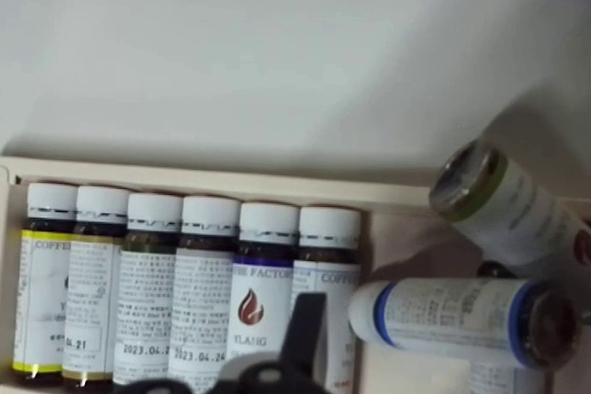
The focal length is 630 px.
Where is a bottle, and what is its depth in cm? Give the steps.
Pixel: (51, 197)
Opposite edges: (34, 385), (51, 184)
Apparent size = sqrt((51 - 34)^2 + (385 - 184)^2) = 202 px
Physical size ≈ 7.8 cm
Depth = focal length * physical size / apparent size = 630 * 7.8 / 202 = 24.3 cm
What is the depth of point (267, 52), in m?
0.24
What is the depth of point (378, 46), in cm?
23.1
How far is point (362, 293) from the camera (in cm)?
20.1
